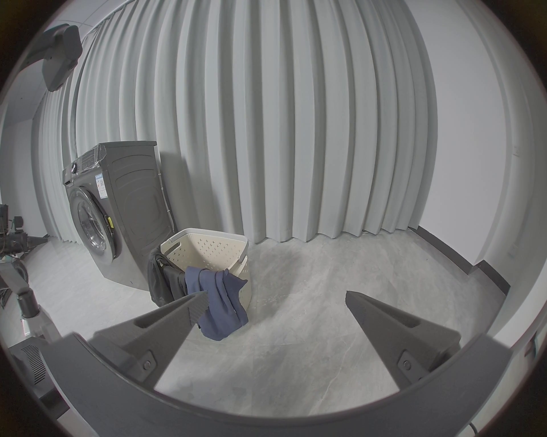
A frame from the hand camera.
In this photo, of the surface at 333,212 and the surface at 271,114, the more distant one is the surface at 333,212.
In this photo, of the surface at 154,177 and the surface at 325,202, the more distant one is the surface at 325,202.
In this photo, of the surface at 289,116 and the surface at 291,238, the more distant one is the surface at 291,238.
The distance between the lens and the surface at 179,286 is 44 cm.
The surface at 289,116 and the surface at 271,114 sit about 11 cm from each other.
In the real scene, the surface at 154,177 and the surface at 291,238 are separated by 108 cm, point to point.
